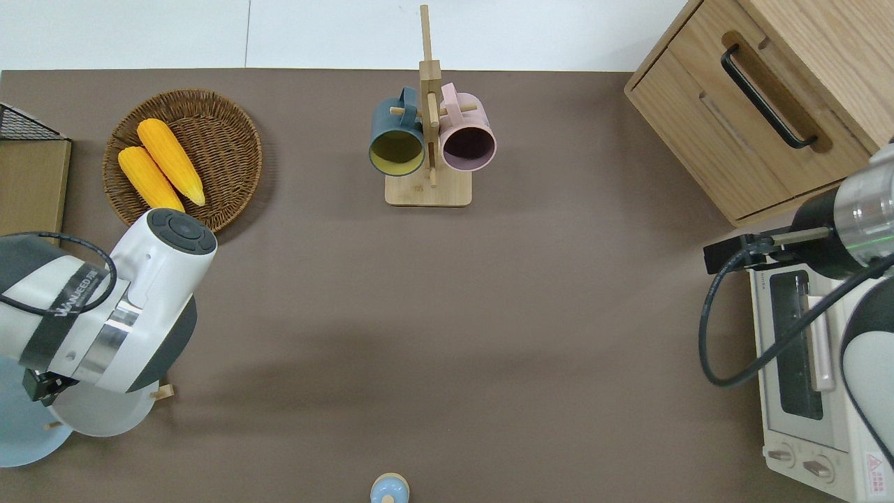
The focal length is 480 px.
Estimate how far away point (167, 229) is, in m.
0.47
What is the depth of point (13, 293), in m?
0.38
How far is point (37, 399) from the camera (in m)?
0.57
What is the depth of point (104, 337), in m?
0.41
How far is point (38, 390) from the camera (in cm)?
55.7
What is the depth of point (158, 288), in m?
0.45
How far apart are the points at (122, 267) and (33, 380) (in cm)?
21.1
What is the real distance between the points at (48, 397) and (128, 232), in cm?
30.5
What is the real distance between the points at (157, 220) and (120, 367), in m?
0.14
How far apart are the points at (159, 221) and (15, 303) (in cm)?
12.8
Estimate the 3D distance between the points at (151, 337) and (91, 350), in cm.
4.4
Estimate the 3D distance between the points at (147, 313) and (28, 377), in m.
0.25
